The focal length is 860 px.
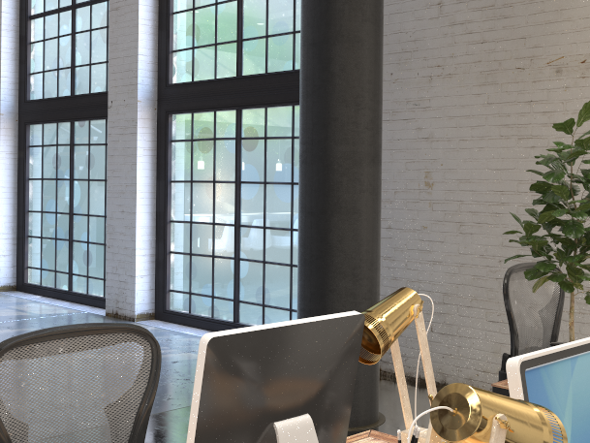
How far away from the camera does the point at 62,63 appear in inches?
415

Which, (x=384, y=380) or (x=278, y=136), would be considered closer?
(x=384, y=380)

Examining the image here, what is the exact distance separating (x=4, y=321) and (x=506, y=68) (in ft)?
19.0

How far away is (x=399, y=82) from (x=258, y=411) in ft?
16.8

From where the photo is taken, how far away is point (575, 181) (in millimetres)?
3231

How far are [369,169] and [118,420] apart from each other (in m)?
3.05

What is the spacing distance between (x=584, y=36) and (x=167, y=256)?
16.5 feet

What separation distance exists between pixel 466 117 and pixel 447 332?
5.14ft

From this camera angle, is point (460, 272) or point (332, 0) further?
point (460, 272)

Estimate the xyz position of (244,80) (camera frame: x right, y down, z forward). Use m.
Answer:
(-0.48, -1.35, 8.18)

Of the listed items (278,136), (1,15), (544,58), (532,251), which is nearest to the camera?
(532,251)

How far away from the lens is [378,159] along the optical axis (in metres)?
5.38

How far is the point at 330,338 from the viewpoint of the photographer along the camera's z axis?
1927 millimetres

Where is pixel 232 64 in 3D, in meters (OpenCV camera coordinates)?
(-0.61, -1.55, 8.38)

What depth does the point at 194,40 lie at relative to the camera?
877 centimetres

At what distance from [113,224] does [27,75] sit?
3.06 m

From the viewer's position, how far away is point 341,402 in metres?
2.00

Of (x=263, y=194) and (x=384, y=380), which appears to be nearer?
(x=384, y=380)

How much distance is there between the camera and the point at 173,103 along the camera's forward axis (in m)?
8.93

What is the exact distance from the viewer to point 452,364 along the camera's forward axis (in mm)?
6354

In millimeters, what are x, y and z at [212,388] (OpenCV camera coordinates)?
(-162, 327, 1700)

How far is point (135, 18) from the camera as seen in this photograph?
8945mm

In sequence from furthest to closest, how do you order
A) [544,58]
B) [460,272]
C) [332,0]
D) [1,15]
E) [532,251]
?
1. [1,15]
2. [460,272]
3. [544,58]
4. [332,0]
5. [532,251]
